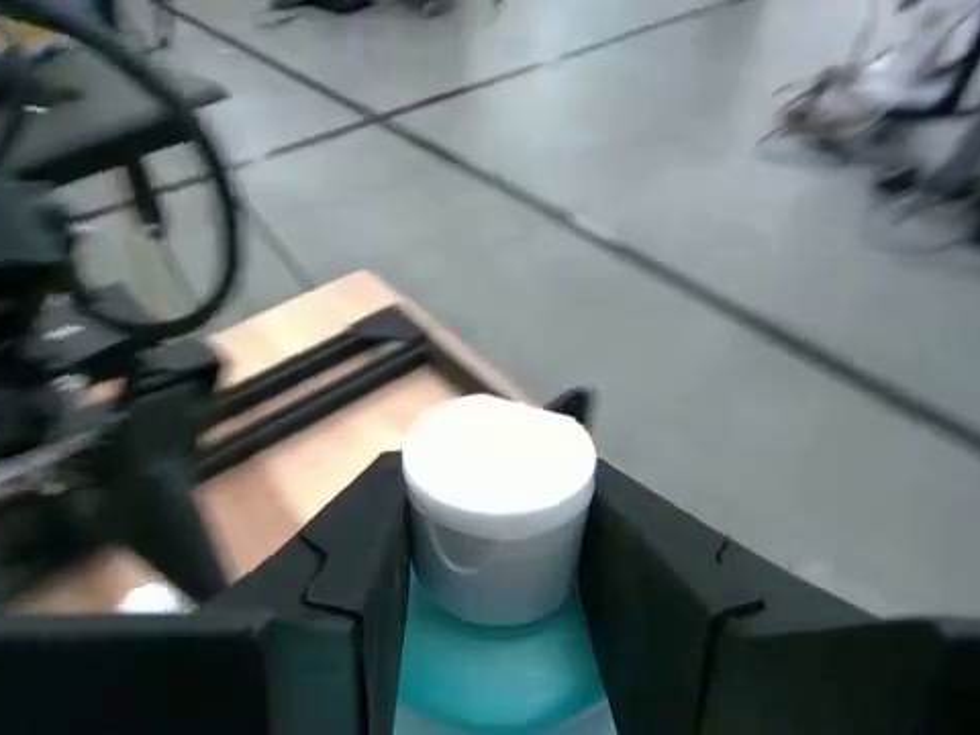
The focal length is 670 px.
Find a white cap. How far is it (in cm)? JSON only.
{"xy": [499, 456], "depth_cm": 9.2}
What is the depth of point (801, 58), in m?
3.585
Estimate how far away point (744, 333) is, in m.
1.989
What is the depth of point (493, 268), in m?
2.291
